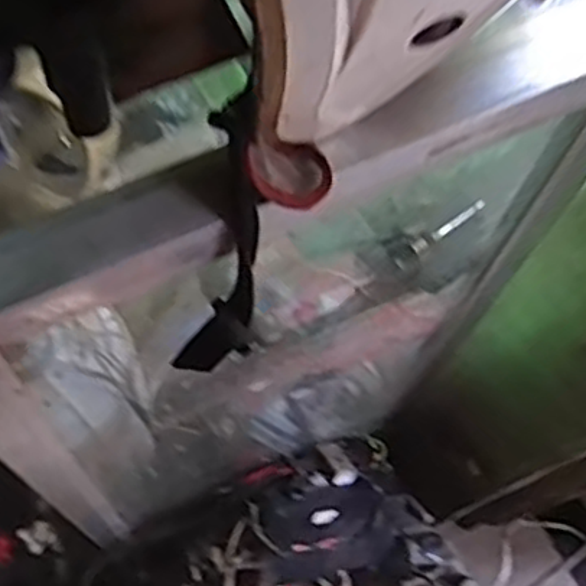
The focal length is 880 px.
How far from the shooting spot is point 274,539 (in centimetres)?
96.3

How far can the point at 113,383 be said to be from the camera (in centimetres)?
104.7

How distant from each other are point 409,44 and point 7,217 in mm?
266

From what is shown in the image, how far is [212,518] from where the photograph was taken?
998mm

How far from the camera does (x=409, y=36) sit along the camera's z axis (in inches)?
11.65

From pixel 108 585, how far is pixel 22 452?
266 millimetres

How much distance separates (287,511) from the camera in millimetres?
968

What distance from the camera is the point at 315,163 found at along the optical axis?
14.72 inches

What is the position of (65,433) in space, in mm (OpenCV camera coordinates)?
(-274, 170, 1024)

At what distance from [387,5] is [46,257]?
162mm

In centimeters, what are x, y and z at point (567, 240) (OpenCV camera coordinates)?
(21.7, -4.0, 74.1)

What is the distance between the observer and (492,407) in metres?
0.977

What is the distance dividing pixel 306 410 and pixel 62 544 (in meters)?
0.371

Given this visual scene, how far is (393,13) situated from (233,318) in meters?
0.190

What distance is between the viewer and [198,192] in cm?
36.8

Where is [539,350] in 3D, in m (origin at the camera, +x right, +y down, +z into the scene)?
(0.221, 0.054, 0.834)

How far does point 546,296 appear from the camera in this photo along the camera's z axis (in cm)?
79.6

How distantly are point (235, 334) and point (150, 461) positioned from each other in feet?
2.223
